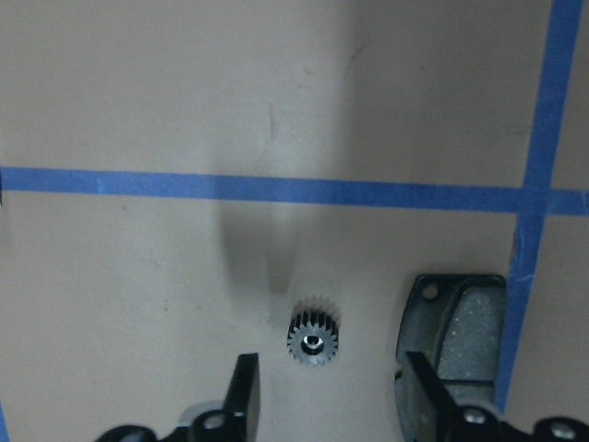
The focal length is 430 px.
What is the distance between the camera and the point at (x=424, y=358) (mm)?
~144 mm
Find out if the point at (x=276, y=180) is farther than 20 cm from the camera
no
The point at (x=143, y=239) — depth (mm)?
~179 mm
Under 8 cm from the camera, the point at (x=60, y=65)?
no
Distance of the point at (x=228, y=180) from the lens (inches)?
~6.6 in
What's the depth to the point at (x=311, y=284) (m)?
~0.180 m
